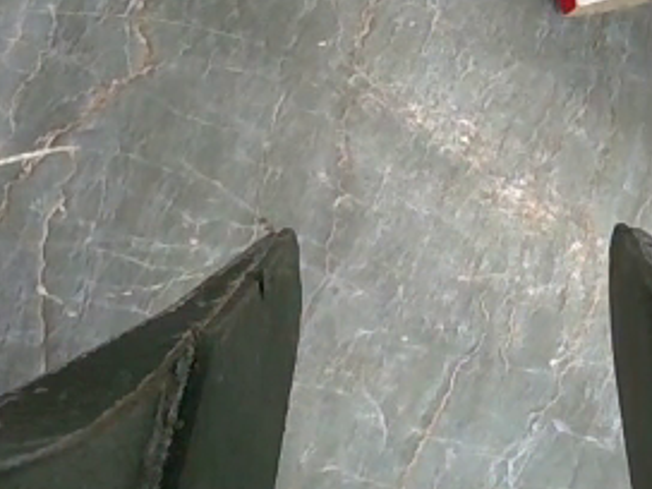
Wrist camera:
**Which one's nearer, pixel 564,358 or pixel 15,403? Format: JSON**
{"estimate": "pixel 15,403"}

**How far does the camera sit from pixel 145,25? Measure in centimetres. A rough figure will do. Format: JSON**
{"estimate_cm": 27}

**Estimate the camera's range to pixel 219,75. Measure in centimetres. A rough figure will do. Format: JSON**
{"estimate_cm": 28}

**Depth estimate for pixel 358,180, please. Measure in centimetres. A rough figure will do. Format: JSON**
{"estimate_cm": 29}

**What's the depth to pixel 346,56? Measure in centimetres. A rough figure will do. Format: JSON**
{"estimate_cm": 28}

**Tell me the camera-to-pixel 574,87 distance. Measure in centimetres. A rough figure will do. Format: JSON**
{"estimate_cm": 30}

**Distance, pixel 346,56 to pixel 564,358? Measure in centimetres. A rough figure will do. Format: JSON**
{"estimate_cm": 12}

